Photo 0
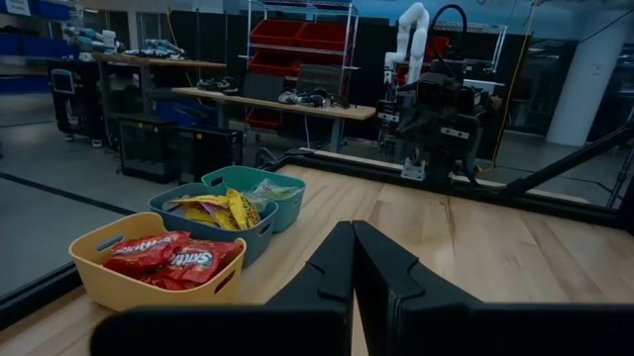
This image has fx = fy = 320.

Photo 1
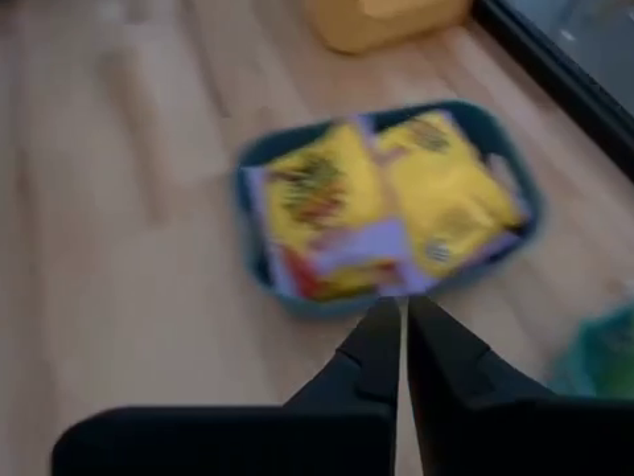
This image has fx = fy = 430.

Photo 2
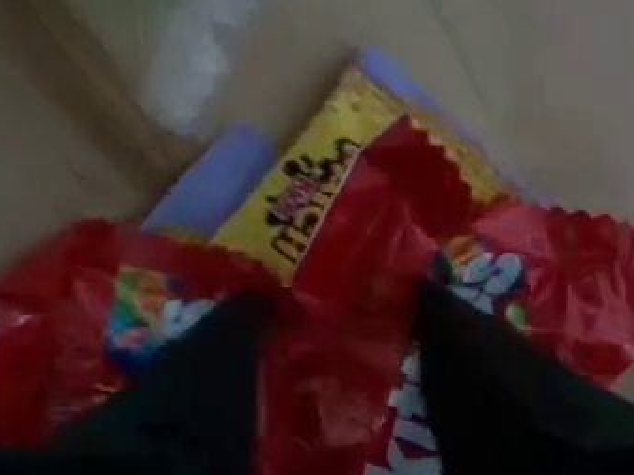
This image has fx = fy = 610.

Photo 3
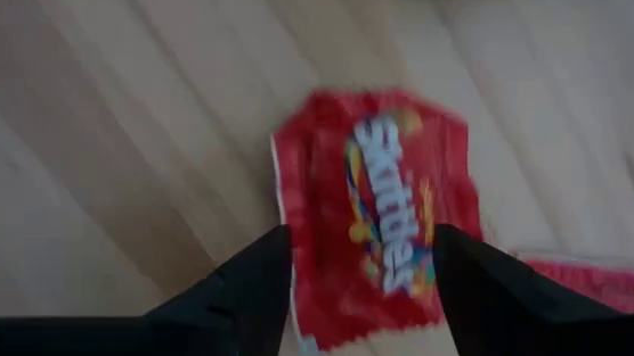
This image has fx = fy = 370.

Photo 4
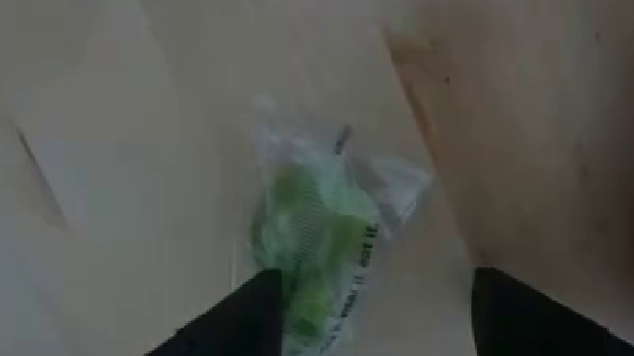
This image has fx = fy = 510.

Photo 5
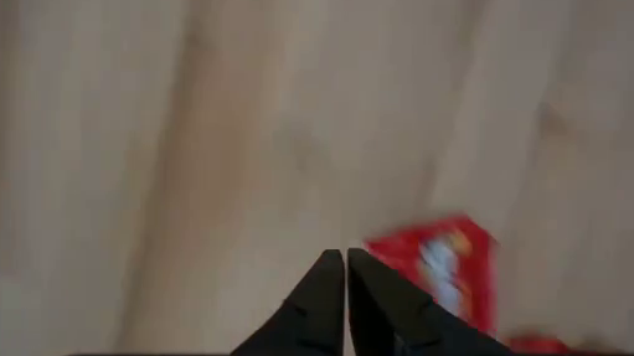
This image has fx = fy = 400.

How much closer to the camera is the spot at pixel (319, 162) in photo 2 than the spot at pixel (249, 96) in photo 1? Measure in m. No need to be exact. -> 0.26
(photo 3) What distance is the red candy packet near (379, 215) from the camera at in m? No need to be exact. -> 0.12
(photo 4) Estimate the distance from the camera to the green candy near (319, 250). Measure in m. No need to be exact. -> 0.11
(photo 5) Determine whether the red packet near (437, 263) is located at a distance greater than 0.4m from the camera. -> no
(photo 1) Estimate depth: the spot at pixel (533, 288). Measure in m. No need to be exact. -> 0.25
